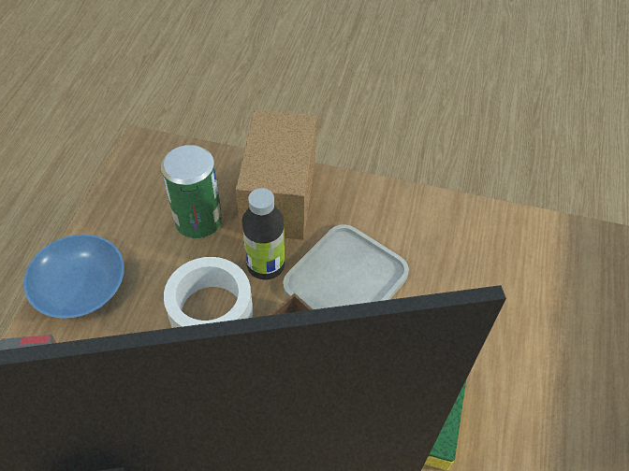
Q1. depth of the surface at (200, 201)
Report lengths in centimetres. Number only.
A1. 84

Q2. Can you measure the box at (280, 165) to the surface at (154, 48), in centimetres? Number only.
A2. 186

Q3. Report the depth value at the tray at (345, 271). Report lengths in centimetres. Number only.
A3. 88

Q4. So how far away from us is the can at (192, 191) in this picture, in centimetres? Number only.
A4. 82

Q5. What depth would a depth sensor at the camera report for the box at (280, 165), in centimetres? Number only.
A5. 86

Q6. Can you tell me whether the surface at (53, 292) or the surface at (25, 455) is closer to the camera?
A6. surface at (25, 455)

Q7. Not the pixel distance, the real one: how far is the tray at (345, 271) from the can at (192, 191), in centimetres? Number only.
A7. 22

